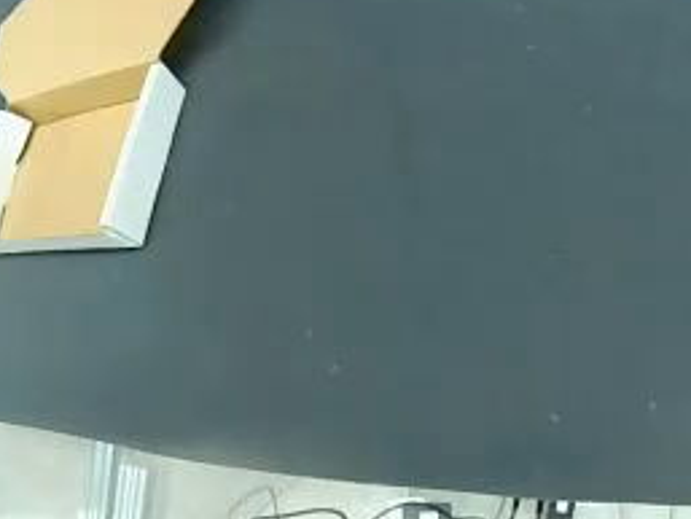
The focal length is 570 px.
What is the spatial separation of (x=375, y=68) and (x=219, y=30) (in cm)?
15.1

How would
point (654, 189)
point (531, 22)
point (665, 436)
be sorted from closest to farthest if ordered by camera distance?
point (665, 436) → point (654, 189) → point (531, 22)

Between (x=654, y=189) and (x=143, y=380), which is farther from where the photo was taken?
(x=143, y=380)

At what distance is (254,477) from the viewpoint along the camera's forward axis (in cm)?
104.7

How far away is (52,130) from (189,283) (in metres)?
0.252

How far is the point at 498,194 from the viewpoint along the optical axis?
1.054 ft

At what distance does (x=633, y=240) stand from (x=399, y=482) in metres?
0.187

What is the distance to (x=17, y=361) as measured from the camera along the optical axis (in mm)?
405

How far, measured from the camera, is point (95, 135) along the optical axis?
1.497 ft

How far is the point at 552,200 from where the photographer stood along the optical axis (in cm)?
31.1

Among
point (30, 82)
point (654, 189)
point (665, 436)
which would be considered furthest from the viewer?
point (30, 82)

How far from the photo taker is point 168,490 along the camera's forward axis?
1098 millimetres

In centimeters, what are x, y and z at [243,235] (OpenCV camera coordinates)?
(-6.6, -1.6, 36.8)

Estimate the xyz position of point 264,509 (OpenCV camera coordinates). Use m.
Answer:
(-0.149, 0.483, 1.017)

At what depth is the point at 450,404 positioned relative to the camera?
0.291 m

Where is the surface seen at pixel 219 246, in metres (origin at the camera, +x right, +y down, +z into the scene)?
(-0.083, -0.010, 0.371)

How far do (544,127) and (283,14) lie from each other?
222 mm

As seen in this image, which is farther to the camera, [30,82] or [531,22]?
[30,82]

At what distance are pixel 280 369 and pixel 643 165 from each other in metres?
0.251

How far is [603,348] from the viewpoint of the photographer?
276mm

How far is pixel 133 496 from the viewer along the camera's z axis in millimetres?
1097

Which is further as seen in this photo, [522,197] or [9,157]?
[9,157]

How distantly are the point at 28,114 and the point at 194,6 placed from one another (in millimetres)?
192
